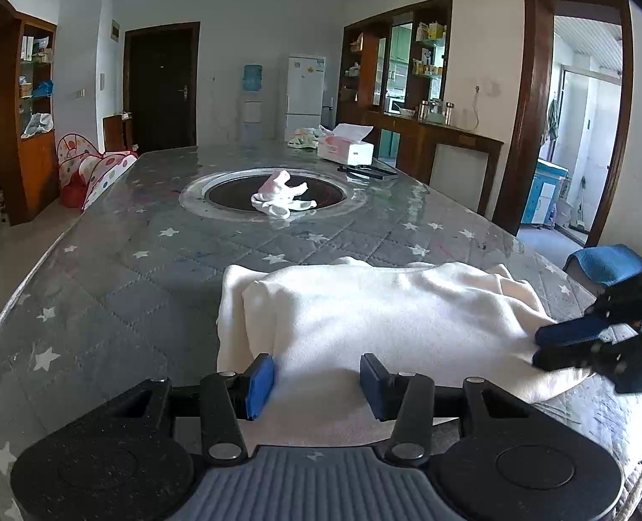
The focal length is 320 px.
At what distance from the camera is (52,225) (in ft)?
6.43

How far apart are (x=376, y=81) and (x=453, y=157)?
1979 mm

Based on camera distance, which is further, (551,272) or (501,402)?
(551,272)

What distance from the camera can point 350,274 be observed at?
0.788 ft

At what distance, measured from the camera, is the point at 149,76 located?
121.79 inches

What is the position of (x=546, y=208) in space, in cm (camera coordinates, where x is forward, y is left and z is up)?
(250.7, -224.5, 56.1)

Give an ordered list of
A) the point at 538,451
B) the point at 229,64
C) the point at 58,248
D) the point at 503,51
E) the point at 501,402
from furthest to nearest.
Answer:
the point at 229,64 > the point at 503,51 > the point at 58,248 > the point at 501,402 > the point at 538,451

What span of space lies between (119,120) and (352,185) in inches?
146.24

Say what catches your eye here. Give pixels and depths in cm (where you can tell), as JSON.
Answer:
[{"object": "cream garment", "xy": [382, 318]}, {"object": "round inset plate", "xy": [230, 192], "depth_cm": 49.4}, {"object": "tissue box", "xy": [346, 148], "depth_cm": 69.1}, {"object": "water dispenser", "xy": [252, 95]}, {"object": "white fridge", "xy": [304, 91], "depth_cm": 358.6}, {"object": "dark door", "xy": [163, 86], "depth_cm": 323.6}]

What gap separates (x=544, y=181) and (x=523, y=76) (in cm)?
113.4

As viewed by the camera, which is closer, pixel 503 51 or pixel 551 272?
pixel 551 272

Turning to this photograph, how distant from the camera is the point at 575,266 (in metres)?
0.78

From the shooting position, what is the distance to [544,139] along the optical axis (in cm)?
246.5

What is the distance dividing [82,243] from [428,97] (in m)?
3.15

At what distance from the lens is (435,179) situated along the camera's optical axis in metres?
2.57

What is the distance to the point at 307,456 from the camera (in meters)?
0.06

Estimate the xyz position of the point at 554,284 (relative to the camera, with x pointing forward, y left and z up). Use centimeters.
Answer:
(31.2, -29.3, -2.4)

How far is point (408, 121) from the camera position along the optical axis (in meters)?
1.71
